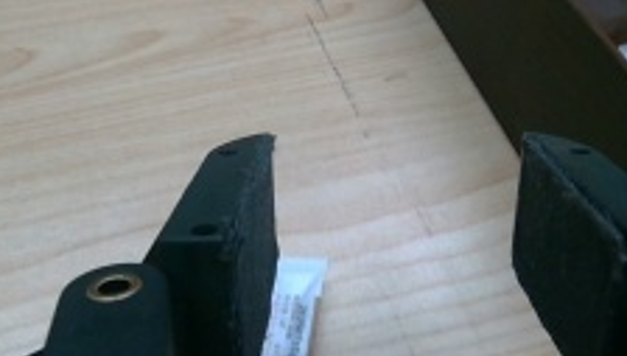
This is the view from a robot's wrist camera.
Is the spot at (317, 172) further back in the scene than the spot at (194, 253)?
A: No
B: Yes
B
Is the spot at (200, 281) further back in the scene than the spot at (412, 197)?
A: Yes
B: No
B
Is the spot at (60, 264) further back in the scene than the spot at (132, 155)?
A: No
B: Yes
A
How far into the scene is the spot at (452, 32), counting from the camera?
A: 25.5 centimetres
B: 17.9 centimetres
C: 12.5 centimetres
A
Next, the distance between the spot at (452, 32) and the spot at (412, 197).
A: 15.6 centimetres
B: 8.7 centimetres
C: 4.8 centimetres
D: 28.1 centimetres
B
